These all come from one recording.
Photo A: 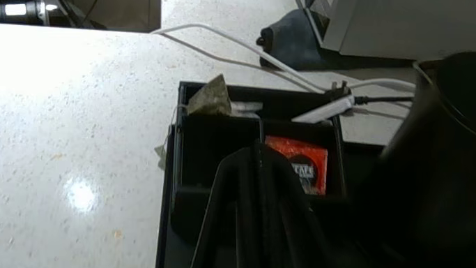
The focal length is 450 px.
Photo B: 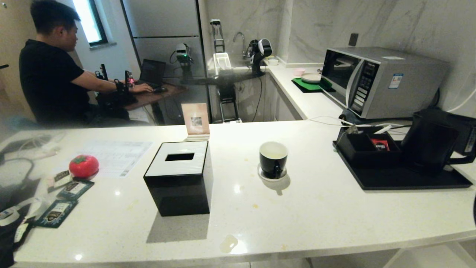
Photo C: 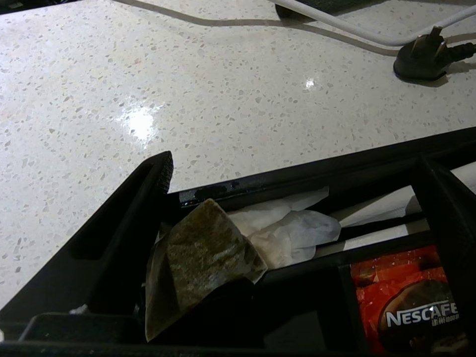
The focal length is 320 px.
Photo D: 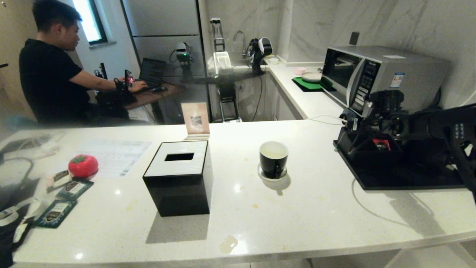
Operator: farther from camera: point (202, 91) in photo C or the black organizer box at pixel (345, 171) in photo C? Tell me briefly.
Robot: It would be point (202, 91) in photo C.
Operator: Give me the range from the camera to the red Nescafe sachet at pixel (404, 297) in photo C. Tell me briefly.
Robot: It's roughly 0.138 m from the lens.
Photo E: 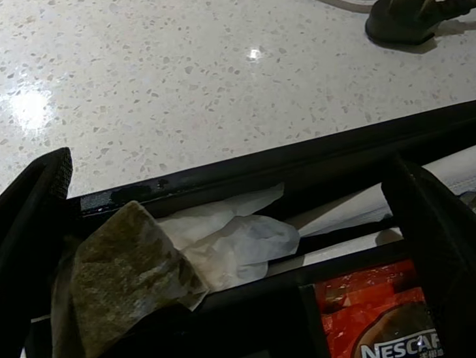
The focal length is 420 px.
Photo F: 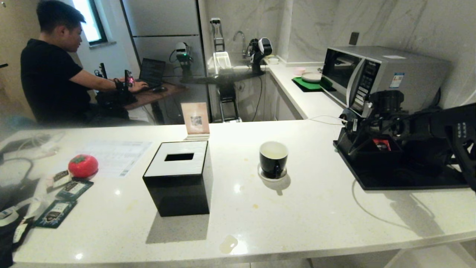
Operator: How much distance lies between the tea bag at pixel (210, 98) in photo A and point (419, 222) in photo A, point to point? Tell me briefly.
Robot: Roughly 0.216 m.
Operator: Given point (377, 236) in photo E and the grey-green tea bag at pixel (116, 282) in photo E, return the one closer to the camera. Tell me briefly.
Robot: The grey-green tea bag at pixel (116, 282) in photo E sits closer.
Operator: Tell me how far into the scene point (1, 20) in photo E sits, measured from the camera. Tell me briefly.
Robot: The camera is 0.239 m from point (1, 20) in photo E.
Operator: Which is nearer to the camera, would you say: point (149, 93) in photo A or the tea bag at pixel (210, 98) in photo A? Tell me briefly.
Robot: That would be the tea bag at pixel (210, 98) in photo A.
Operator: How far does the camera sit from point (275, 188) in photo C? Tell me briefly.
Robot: 0.123 m.
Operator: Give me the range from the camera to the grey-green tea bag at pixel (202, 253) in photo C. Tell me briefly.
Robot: 0.104 m, roughly.
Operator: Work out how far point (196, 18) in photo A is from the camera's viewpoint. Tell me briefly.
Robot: Around 0.722 m.
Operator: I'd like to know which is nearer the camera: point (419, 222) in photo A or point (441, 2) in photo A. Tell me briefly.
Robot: Point (419, 222) in photo A.
